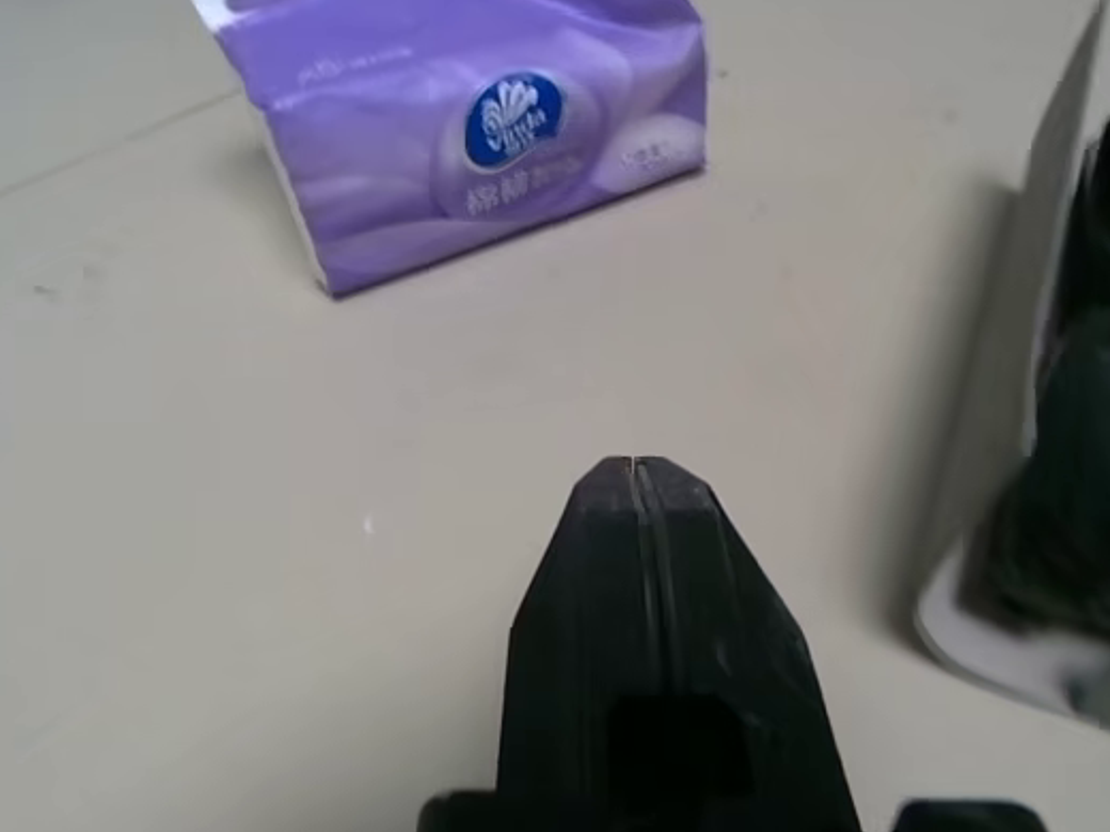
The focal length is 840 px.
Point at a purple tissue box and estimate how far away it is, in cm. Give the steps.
Position in the image: (470, 84)
Edge pixels: (272, 150), (689, 4)
Size in pixels = sqrt((689 - 272)^2 + (150 - 4)^2) = 442 px
Physical size: about 11.3 cm
Distance from the camera = focal length * physical size / size in pixels = 840 * 11.3 / 442 = 21.5 cm
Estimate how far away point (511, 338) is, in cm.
21.1
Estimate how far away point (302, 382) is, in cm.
20.8
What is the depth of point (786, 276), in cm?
21.5
